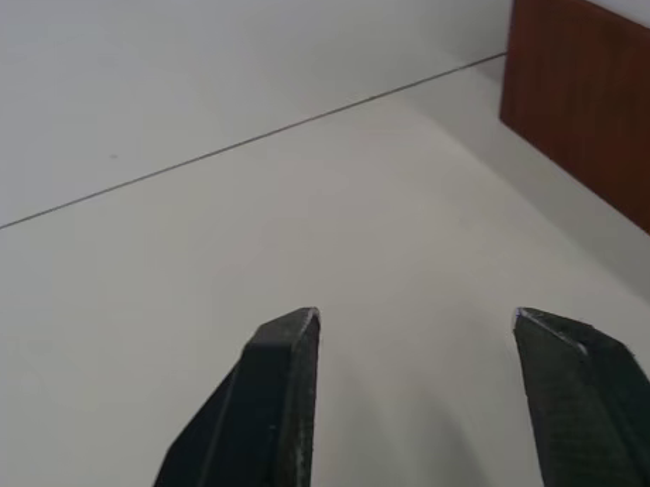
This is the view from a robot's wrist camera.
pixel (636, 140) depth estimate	14 centimetres
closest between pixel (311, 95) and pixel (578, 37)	Pixel (578, 37)
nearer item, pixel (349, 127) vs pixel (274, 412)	Pixel (274, 412)
